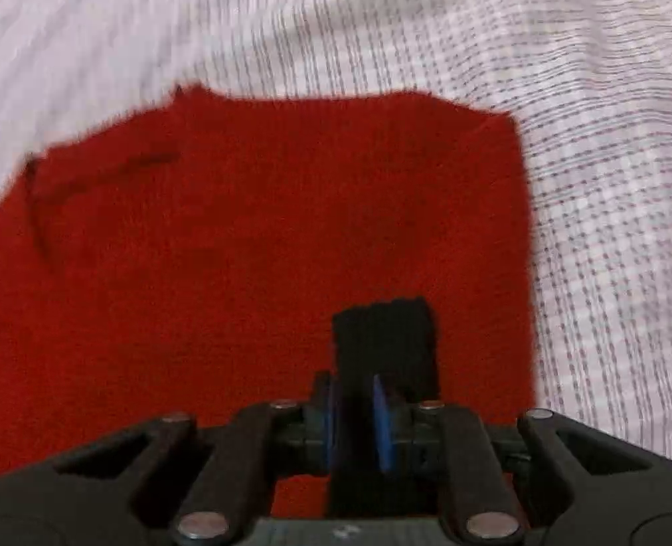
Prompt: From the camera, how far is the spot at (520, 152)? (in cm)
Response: 19.9cm.

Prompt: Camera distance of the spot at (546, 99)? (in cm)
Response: 20.0cm.

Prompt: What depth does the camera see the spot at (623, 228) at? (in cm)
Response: 17.9cm.

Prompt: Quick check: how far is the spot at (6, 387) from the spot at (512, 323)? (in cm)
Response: 29.3cm.

